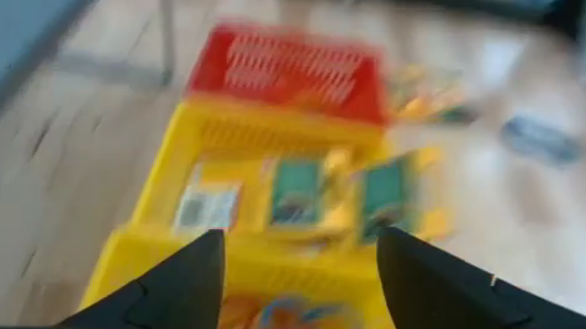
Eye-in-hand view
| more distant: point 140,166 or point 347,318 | Point 140,166 |
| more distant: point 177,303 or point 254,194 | Point 254,194 |
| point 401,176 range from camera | 24.2 cm |
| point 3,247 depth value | 23.7 cm |
